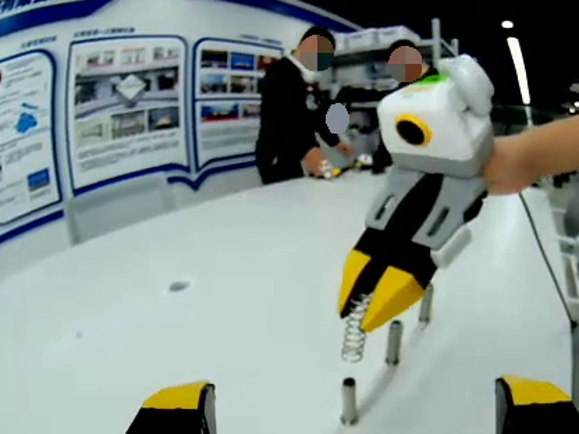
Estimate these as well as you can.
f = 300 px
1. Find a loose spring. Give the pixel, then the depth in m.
x=352, y=335, 0.186 metres
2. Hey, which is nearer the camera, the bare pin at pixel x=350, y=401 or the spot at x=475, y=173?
spot at x=475, y=173
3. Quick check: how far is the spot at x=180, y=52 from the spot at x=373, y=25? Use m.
2.913
